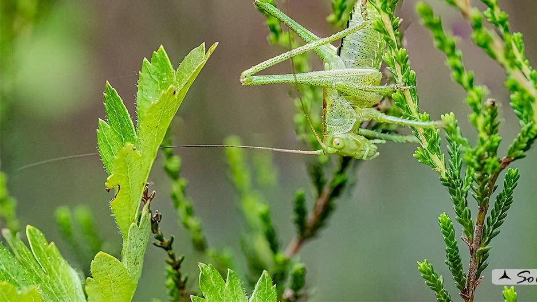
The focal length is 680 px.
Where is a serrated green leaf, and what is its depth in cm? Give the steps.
Location: (148, 129)
Opposite edges: (117, 224), (201, 45)
Span in pixels = sqrt((201 - 117)^2 + (224 - 45)^2) = 198 px
True span ≈ 2.4 cm
Depth = focal length * true span / span in pixels = 680 * 2.4 / 198 = 8.2 cm
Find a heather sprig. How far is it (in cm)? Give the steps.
Location: (181, 196)
Opposite edges: (166, 132), (200, 250)
Span in pixels = sqrt((200 - 166)^2 + (250 - 132)^2) = 123 px
True span ≈ 2.1 cm
Depth = focal length * true span / span in pixels = 680 * 2.1 / 123 = 11.6 cm
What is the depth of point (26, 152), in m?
0.161
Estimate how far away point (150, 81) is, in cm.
8.7
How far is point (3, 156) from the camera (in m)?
0.144
